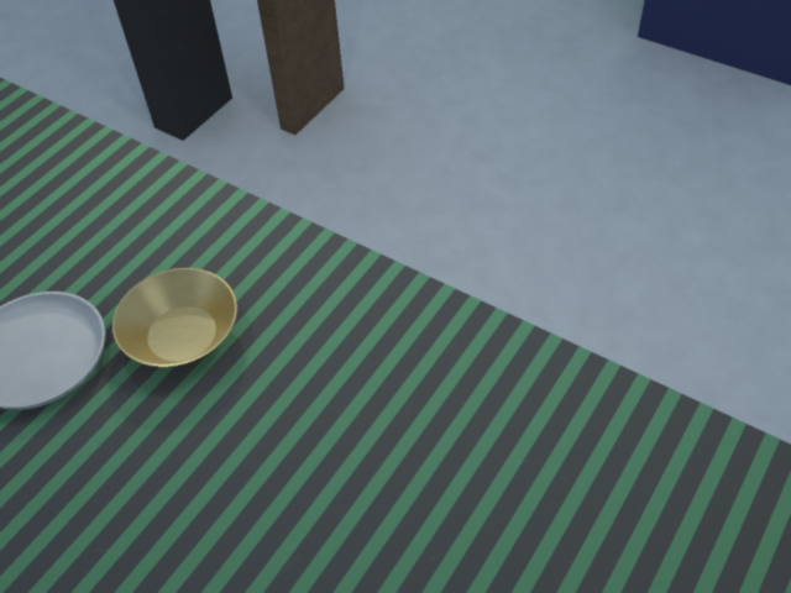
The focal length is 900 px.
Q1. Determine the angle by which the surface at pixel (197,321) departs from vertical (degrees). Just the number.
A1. 90

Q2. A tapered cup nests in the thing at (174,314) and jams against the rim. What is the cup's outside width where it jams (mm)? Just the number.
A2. 148

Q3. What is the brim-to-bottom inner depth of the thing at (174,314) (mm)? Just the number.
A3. 38

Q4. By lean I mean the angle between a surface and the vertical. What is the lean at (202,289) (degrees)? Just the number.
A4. 40

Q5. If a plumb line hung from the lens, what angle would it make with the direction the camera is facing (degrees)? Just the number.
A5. 39

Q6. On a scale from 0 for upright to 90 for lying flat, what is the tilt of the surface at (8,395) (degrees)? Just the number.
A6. 88

